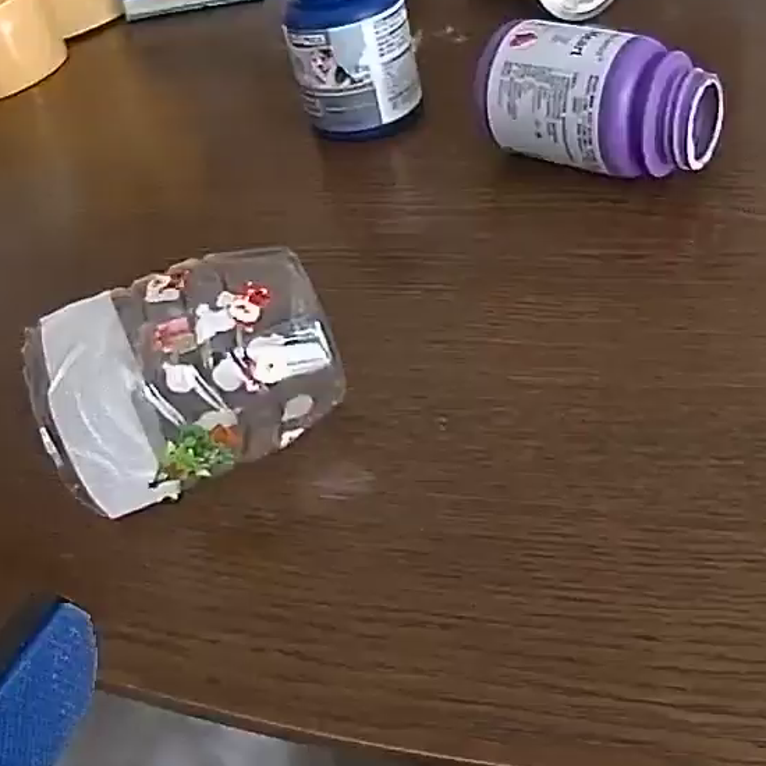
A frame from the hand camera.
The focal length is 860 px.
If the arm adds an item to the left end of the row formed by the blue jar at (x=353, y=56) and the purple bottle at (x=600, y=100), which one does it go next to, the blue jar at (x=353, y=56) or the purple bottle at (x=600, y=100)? the blue jar
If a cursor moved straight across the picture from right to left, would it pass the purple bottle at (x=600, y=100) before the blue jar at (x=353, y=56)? yes
